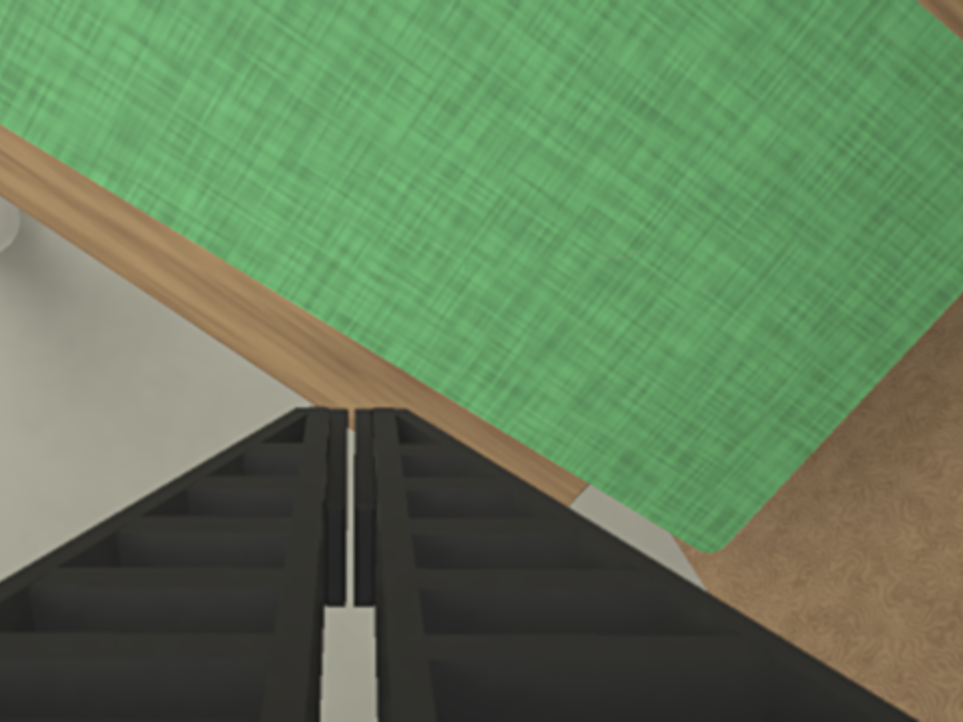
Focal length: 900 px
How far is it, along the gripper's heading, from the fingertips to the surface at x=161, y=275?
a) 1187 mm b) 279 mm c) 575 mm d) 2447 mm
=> b
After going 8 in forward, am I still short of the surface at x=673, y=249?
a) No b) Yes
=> b
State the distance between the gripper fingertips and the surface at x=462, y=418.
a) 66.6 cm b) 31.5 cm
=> b
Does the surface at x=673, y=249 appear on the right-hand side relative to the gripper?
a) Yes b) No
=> a
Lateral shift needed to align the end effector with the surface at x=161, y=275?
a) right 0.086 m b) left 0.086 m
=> b
